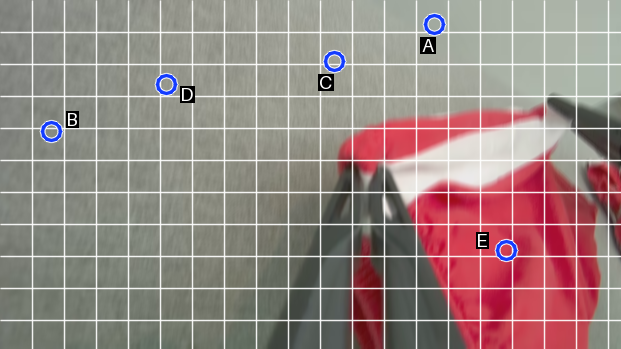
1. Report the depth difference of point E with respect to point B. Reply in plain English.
My estimate is 8.8 centimeters.
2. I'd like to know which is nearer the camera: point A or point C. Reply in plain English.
Point C sits closer.
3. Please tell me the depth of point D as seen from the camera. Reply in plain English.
The depth is 14.6 centimeters.
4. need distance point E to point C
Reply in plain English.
Estimated: 17.0 centimeters.
